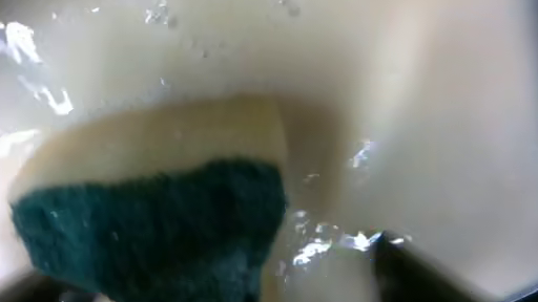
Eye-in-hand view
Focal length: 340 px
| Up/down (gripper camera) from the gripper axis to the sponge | up |
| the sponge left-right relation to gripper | left |
